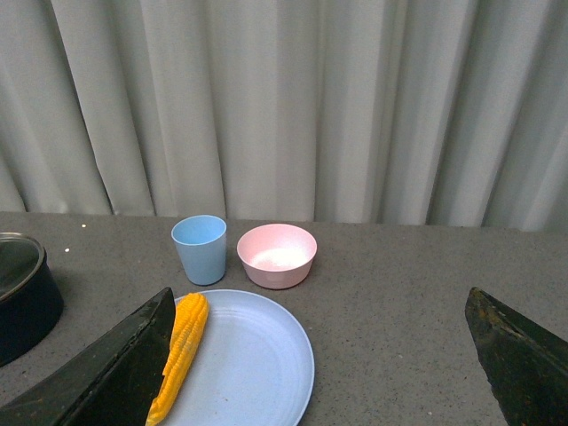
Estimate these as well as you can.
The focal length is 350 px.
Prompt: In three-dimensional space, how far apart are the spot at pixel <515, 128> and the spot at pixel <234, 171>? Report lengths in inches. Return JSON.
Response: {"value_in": 19.5}

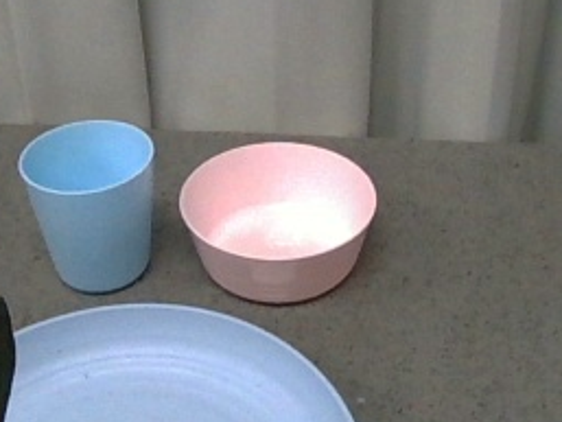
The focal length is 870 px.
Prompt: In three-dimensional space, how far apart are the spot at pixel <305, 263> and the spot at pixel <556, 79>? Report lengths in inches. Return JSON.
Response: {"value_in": 12.0}

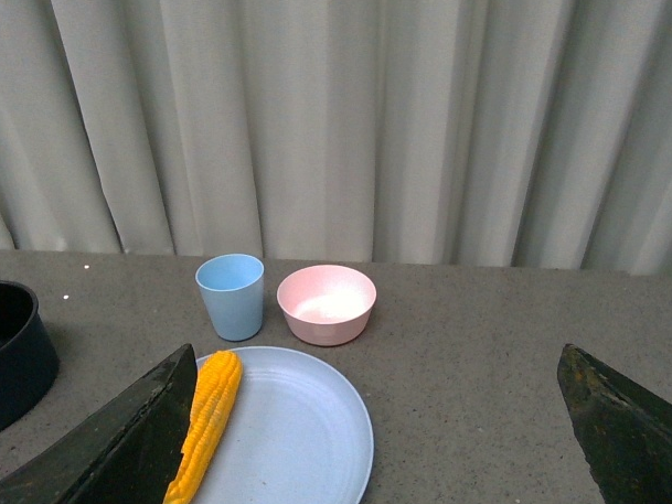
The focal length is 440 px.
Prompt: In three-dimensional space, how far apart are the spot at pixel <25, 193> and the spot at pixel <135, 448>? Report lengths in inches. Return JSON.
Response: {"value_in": 29.2}

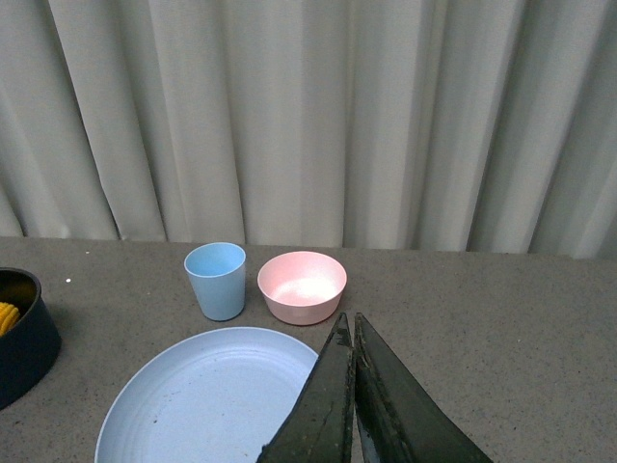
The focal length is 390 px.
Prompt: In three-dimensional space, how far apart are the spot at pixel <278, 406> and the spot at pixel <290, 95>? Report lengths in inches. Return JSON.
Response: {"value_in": 15.8}

